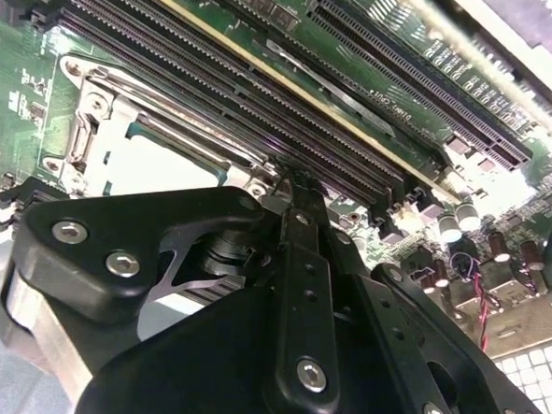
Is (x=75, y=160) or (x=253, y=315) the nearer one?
(x=253, y=315)

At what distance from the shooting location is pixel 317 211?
0.13m

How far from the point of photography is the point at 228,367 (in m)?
0.06

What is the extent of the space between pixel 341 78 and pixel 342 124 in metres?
0.02

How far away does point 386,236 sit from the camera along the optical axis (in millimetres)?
146

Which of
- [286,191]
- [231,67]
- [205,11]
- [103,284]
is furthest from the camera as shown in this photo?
[286,191]

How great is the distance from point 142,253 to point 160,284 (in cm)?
2.0

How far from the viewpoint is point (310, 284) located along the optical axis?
0.08 meters

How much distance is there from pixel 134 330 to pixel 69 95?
4.40 inches

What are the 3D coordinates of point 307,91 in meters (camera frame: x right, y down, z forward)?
(0.010, -0.037, 0.119)

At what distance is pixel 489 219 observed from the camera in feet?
0.52

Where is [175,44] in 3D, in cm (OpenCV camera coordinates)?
(-3.3, -5.3, 12.1)

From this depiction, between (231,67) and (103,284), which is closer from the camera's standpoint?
(103,284)

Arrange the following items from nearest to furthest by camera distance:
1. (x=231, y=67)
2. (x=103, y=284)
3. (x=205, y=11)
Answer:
(x=103, y=284)
(x=205, y=11)
(x=231, y=67)

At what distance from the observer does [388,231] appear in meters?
0.14

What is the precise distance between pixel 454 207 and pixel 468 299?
50mm

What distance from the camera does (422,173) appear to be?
120 millimetres

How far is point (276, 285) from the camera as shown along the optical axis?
0.09m

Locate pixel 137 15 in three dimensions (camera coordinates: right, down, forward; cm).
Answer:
(-4.3, -6.0, 11.6)

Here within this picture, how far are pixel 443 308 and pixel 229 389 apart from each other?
0.15m

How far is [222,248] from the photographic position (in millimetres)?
109

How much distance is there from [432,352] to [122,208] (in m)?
0.09

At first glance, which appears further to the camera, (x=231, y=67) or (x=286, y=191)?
(x=286, y=191)
